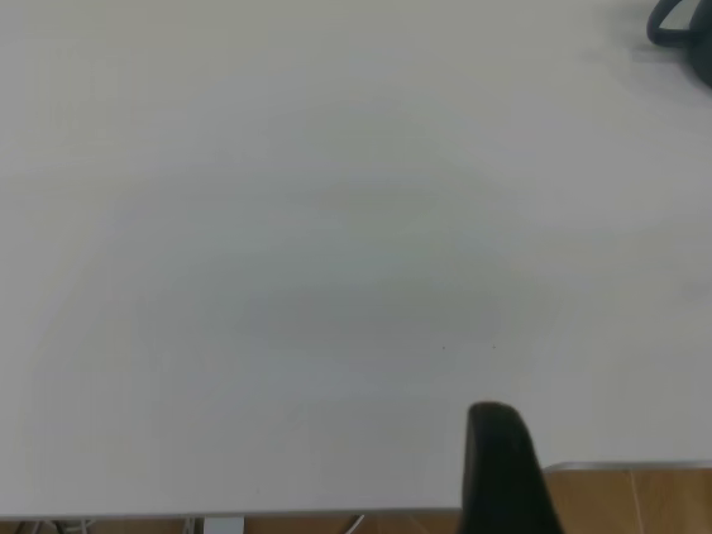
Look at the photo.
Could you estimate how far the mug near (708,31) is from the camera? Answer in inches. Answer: 21.7in
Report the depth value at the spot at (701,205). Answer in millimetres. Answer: 539mm
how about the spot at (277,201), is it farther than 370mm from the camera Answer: yes
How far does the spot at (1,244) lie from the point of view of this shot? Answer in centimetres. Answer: 52.7cm
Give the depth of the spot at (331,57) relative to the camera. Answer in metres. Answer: 0.603m
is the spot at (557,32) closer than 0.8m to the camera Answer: yes
